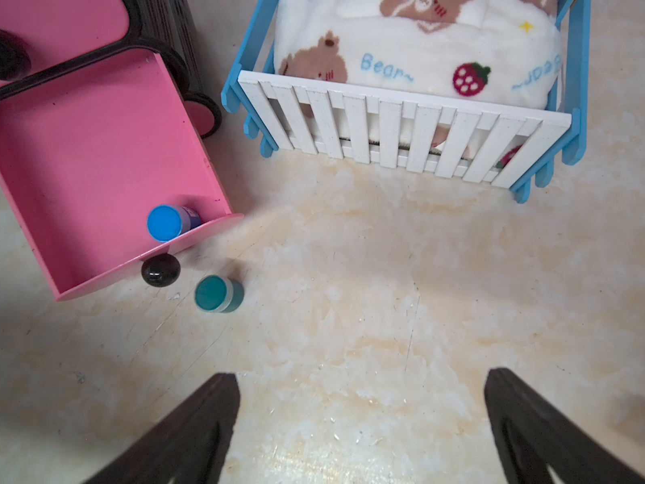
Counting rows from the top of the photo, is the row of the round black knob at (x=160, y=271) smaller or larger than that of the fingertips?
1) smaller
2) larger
1
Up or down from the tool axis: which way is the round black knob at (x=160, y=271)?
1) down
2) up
1
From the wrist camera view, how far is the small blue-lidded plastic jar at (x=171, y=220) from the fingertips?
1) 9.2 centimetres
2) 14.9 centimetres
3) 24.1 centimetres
3
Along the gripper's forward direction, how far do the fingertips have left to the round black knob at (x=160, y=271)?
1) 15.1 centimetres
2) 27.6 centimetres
1
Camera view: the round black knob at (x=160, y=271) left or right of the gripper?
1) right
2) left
2
